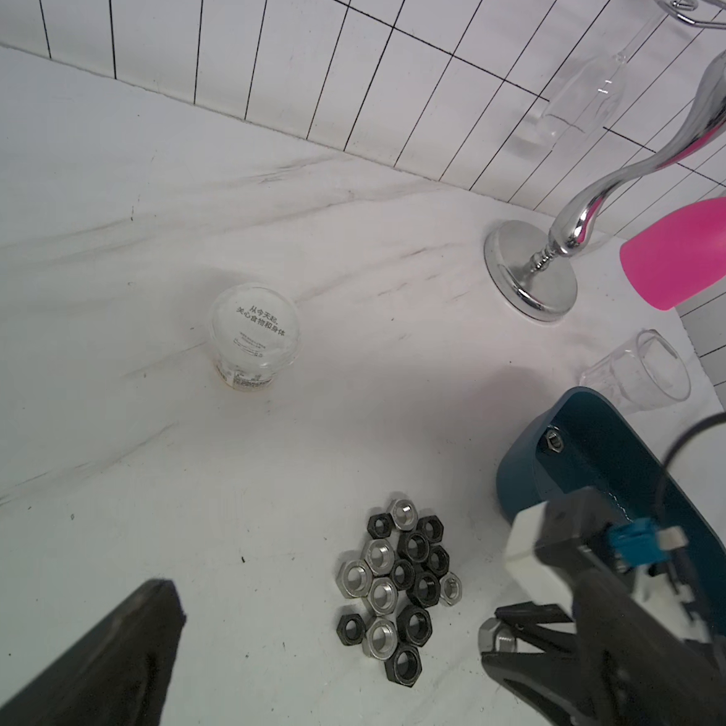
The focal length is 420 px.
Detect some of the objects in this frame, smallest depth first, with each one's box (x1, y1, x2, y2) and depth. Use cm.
- black hex nut: [337, 613, 366, 646], 30.2 cm
- clear plastic cup: [209, 284, 300, 391], 30.7 cm
- black hex nut: [384, 643, 421, 687], 30.7 cm
- black hex nut: [397, 605, 433, 647], 32.4 cm
- black hex nut: [388, 557, 416, 591], 33.6 cm
- black hex nut: [407, 570, 441, 609], 33.6 cm
- black hex nut: [367, 513, 394, 539], 34.6 cm
- black hex nut: [397, 531, 429, 564], 35.0 cm
- black hex nut: [424, 545, 450, 578], 35.2 cm
- black hex nut: [416, 515, 444, 544], 36.8 cm
- clear plastic cup: [579, 329, 691, 415], 46.4 cm
- clear drinking glass: [525, 11, 665, 152], 50.1 cm

